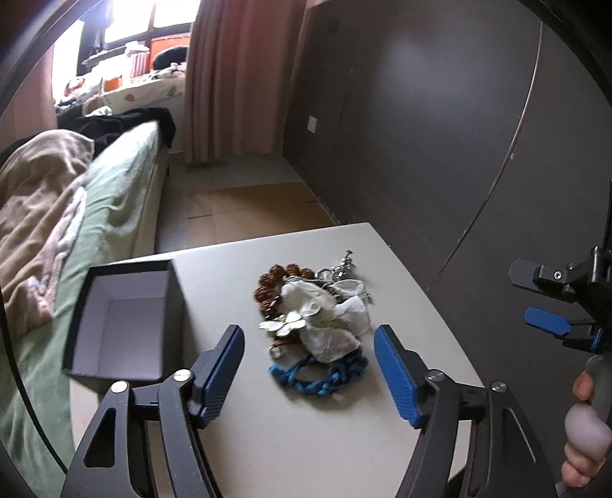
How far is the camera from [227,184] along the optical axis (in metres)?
1.24

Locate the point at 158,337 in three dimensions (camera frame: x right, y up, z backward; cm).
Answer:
(-14.8, -7.0, -19.1)

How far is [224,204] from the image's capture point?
3.616 feet

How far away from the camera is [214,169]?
53.05 inches

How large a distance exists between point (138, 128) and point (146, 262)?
95.3 centimetres

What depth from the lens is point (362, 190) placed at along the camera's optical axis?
891 millimetres

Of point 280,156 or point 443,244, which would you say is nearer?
point 443,244

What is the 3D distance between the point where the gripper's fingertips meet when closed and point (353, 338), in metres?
0.09

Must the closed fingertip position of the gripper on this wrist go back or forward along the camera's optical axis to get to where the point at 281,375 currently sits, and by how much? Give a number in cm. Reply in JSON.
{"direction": "forward", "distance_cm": 5.8}

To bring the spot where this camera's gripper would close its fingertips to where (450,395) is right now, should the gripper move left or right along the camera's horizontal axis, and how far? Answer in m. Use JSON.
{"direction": "right", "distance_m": 0.047}

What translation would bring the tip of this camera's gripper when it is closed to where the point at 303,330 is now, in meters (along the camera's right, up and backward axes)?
(-0.004, -0.021, -0.072)

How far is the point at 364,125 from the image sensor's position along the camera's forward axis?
30.69 inches

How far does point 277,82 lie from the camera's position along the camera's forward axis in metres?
1.11

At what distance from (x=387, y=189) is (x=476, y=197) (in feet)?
1.14

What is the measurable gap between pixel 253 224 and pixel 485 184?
904mm

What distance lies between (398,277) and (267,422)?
23.6cm

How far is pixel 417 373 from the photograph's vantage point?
2.85 inches

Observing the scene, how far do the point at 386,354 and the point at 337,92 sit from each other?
3.773ft

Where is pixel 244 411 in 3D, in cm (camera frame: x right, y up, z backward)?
(-5.3, -12.2, -16.7)

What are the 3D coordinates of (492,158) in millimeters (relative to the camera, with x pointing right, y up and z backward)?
(441, 259, -389)

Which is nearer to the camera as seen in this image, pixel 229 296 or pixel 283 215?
pixel 229 296

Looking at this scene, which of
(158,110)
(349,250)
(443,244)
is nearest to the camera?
(349,250)

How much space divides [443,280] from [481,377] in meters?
0.32

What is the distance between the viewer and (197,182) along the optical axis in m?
1.22

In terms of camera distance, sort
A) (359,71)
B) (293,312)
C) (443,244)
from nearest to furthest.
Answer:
(293,312)
(443,244)
(359,71)

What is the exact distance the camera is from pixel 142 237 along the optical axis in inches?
21.74

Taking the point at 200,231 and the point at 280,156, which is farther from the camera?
the point at 280,156
